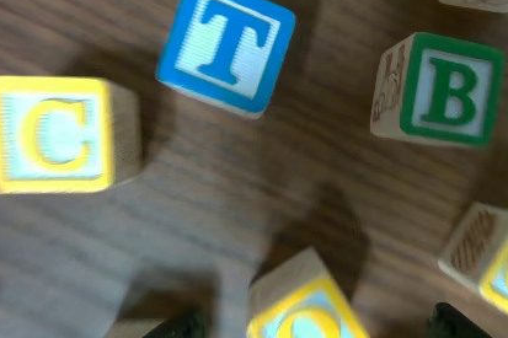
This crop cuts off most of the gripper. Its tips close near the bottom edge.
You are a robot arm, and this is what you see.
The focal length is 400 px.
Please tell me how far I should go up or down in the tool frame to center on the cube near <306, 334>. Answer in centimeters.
down by 2

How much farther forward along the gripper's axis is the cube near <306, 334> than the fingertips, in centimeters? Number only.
2

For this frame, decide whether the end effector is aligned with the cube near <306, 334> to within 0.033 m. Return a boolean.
true

